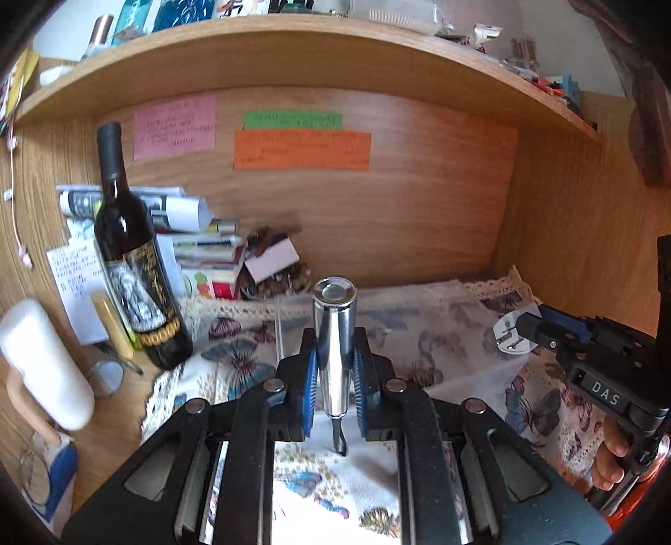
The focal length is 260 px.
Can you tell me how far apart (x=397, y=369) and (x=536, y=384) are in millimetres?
206

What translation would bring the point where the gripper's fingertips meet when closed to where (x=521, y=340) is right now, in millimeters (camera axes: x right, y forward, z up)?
(141, 23, -18)

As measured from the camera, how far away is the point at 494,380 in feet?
0.88

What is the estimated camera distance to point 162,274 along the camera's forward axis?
234 mm

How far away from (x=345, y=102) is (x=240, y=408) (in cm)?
38.6

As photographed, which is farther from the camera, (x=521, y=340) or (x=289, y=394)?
(x=521, y=340)

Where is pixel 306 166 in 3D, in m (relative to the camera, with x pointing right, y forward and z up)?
(-0.044, 0.362, 0.156)

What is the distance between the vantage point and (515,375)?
0.885ft

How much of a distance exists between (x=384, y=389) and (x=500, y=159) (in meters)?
0.51

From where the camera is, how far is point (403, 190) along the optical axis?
15.98 inches

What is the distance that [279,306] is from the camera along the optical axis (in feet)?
1.09

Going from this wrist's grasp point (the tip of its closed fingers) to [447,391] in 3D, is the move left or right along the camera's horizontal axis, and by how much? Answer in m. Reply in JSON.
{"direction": "right", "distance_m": 0.131}

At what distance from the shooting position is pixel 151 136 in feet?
0.92

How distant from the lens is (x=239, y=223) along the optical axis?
384 mm

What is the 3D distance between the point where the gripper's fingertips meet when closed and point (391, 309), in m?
0.28

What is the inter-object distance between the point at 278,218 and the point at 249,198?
0.182 ft

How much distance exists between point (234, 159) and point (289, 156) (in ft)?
0.27

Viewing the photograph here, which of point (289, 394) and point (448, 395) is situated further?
point (448, 395)

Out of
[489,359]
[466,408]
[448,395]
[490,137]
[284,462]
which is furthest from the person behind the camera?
[490,137]

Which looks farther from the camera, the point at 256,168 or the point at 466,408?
the point at 256,168

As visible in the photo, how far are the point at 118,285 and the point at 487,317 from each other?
51.8 cm

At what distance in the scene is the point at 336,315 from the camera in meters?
0.09

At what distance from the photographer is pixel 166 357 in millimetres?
252

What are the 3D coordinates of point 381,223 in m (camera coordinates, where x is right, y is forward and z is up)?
(0.077, 0.429, 0.081)

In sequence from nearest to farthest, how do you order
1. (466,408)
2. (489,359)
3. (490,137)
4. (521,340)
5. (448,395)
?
(466,408)
(521,340)
(448,395)
(489,359)
(490,137)

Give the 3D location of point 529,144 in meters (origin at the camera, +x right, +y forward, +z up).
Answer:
(0.374, 0.347, 0.245)

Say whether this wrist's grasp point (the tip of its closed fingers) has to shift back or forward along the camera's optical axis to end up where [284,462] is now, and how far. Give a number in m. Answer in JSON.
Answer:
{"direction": "forward", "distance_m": 0.052}
